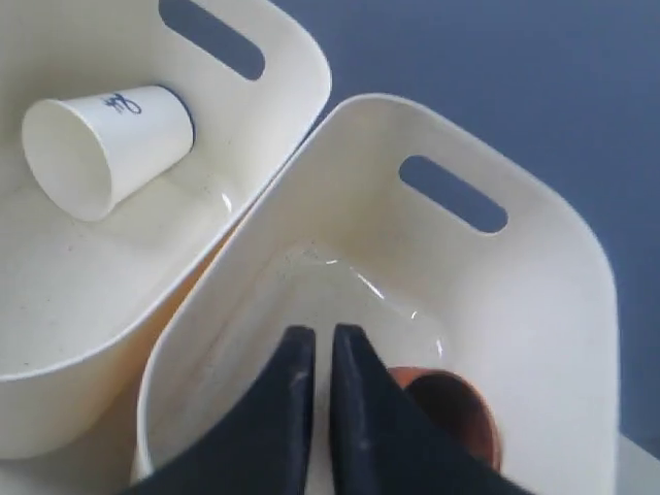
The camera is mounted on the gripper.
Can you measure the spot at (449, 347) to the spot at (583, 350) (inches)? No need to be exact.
5 inches
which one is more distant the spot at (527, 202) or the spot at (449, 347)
The spot at (449, 347)
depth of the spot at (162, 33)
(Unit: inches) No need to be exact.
13 inches
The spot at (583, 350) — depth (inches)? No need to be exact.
10 inches
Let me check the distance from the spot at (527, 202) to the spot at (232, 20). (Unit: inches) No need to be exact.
8 inches
